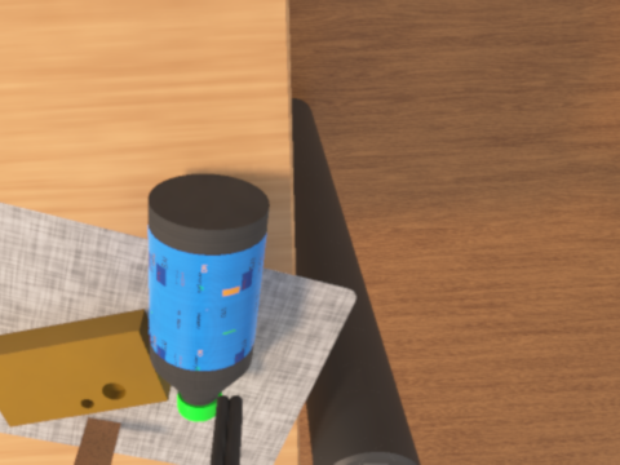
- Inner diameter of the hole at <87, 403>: 1 cm
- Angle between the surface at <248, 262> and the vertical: 44°
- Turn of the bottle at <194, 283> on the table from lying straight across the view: 82°
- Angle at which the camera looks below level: 59°
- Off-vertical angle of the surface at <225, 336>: 65°
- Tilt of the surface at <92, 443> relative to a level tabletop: 90°
